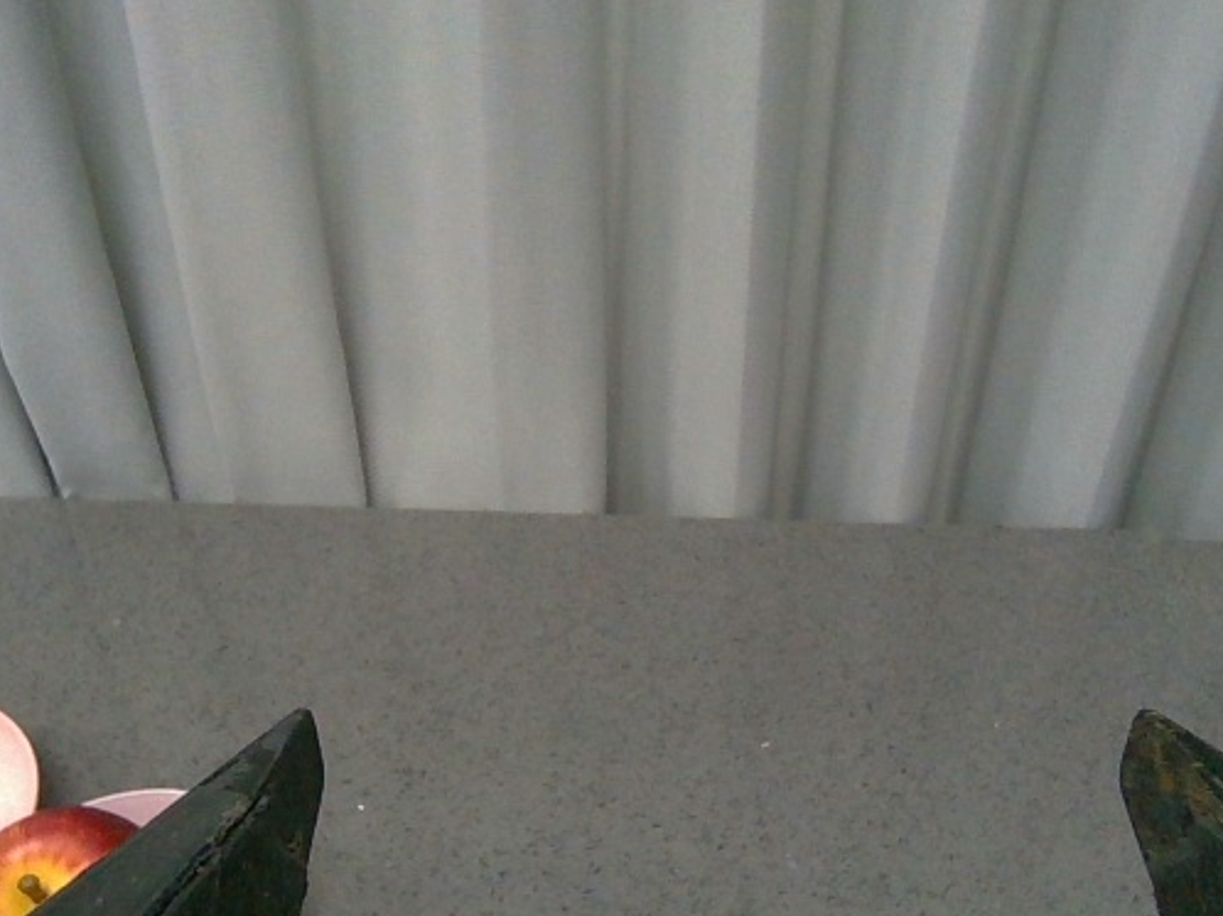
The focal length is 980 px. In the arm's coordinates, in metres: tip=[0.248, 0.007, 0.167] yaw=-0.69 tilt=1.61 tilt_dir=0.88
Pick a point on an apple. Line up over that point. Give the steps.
Apple: pixel (11, 875)
Going straight down, the gripper lands: below the image
Error right in the image: about -0.216 m
Error up in the image: about 0.152 m
Image right, in the arm's axes = (cos(yaw), sin(yaw)) = (cos(-0.69), sin(-0.69)) = (0.771, -0.637)
Image up, in the arm's axes = (-sin(yaw), cos(yaw)) = (0.637, 0.771)
Move = error right * image right + error up * image up = -0.216 * (0.771, -0.637) + 0.152 * (0.637, 0.771) = (-0.070, 0.255) m
New position = tip + move = (0.248, 0.007) + (-0.070, 0.255) = (0.178, 0.262) m
Distance to move = sqrt((-0.070)^2 + 0.255^2) = 0.264 m
Lined up already (within 0.02 m)? 0.264 >= 0.02, so no
